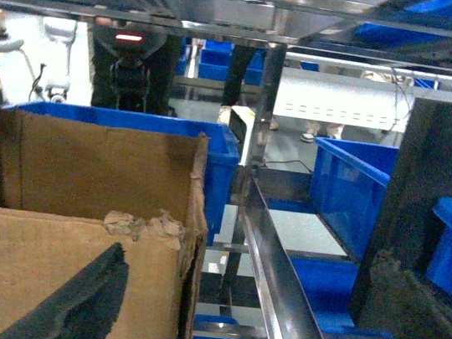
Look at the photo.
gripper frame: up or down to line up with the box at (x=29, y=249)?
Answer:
Down
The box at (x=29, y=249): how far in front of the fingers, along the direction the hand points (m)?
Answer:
Approx. 0.078 metres
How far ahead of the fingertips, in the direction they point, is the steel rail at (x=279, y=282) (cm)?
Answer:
Approx. 26.6 centimetres
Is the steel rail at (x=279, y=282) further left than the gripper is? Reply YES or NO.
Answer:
NO
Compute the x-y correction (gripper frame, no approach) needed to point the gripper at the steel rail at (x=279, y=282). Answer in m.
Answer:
Right by 0.075 metres / down by 0.301 metres
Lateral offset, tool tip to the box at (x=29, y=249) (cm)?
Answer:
Left by 12.7 centimetres
